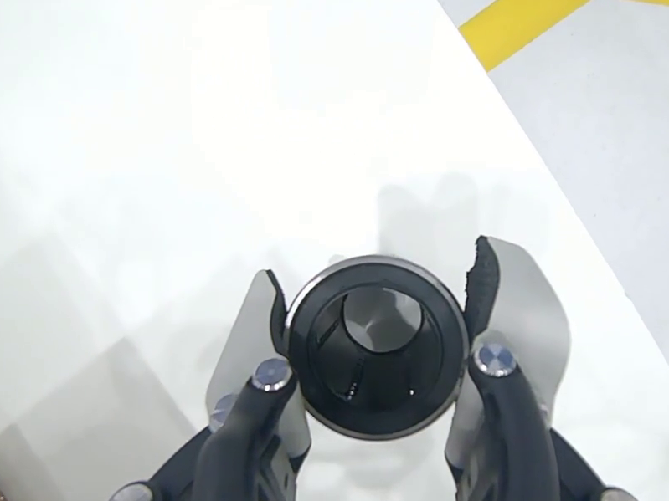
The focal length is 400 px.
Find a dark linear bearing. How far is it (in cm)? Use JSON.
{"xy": [367, 393], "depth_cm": 11.9}
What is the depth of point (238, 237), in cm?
18.1
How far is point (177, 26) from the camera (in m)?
0.171
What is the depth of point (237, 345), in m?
0.097
